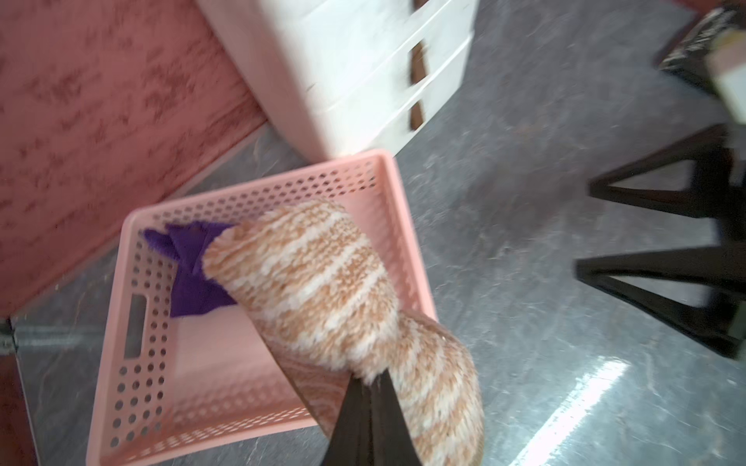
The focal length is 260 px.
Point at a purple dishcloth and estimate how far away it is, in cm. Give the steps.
Location: (198, 295)
Edges: (187, 224), (196, 314)
Apparent size = sqrt((196 - 187)**2 + (314 - 224)**2) = 90 px
Real size ~ 11.0 cm
Depth = focal length * real size / apparent size = 260 * 11.0 / 90 = 31.8 cm
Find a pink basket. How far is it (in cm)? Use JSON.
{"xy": [200, 390], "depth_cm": 32.2}
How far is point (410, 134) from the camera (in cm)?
39.3
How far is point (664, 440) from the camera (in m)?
0.258
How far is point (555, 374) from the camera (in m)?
0.286
